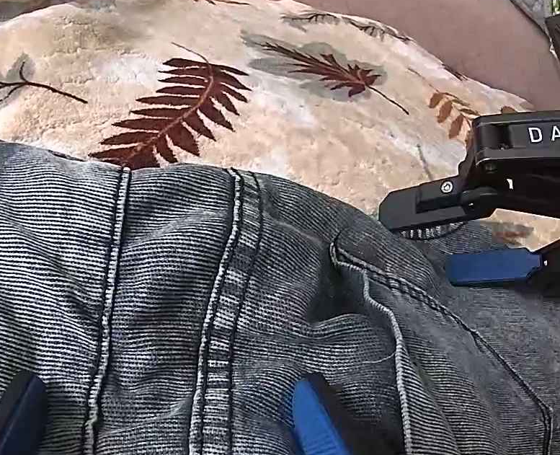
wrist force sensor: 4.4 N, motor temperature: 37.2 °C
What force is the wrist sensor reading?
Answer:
The wrist force sensor reads 4.4 N.
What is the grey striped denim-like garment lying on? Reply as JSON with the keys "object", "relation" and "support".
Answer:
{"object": "grey striped garment", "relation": "on", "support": "cream blanket with leaf pattern"}
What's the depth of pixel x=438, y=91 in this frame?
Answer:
43.5 centimeters
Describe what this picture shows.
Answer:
A grey, finely striped garment with visible seams lies on a soft cream blanket patterned with leaves, with black and blue gripper parts at the edges of the view.
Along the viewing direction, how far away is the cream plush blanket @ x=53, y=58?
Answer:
23.0 centimeters
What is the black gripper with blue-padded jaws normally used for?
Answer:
Grasping and holding objects
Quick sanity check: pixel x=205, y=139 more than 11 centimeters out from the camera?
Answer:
yes
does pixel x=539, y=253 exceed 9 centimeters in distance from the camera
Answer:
yes
